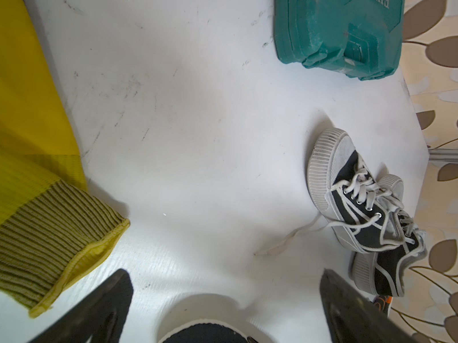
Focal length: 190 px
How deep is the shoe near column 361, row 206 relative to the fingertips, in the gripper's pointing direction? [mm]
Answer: 171 mm
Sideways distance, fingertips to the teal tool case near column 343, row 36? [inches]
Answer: 5.3 in right
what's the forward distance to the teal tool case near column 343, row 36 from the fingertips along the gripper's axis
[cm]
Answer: 19.5 cm
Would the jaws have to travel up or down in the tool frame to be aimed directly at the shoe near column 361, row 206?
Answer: Down
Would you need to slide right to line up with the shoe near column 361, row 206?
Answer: Yes
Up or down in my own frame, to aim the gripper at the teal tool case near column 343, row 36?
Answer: Up
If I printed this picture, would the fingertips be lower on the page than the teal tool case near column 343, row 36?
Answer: Yes
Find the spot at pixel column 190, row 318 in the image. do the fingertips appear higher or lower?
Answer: Higher
